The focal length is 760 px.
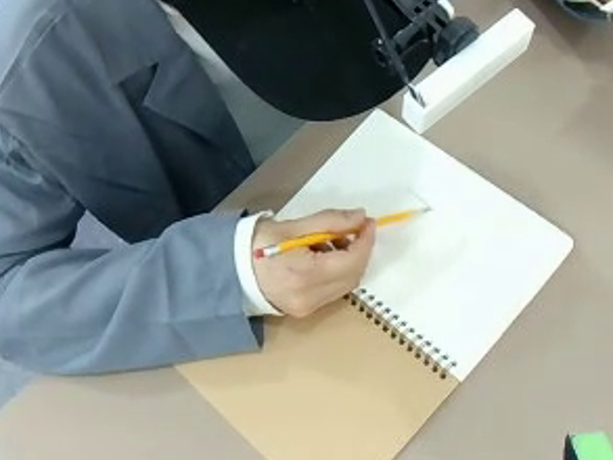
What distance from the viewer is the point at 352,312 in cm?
58.5

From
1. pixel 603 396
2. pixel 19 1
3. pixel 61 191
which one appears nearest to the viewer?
pixel 603 396

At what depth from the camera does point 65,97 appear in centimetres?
57.9

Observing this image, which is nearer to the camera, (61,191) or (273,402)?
(273,402)

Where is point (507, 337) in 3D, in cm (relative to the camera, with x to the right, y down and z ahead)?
(15.0, 8.0, 55.0)

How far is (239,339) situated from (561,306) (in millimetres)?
247

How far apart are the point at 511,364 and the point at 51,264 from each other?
1.242 ft

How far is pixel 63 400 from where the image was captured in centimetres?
61.9

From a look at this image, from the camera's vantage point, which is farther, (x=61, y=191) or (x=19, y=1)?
(x=61, y=191)

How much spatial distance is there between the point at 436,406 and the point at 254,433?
0.141 meters

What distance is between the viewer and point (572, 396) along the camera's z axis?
1.708 feet

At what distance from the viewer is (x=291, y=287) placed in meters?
0.543

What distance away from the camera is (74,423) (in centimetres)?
60.7

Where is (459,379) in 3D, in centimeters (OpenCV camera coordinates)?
(11.3, 11.0, 54.4)

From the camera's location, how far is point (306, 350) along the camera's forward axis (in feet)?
1.911

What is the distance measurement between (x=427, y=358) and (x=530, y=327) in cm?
8.1

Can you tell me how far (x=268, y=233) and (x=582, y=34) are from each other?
33.8 cm

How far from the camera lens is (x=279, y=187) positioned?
0.646 meters

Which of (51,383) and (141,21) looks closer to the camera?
(141,21)

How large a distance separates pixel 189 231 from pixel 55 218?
142 mm

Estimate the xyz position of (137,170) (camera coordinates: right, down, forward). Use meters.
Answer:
(-0.147, -0.052, 0.647)

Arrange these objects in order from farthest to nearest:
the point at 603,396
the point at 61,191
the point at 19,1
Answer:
the point at 61,191, the point at 19,1, the point at 603,396

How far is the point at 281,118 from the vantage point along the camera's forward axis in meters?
0.687
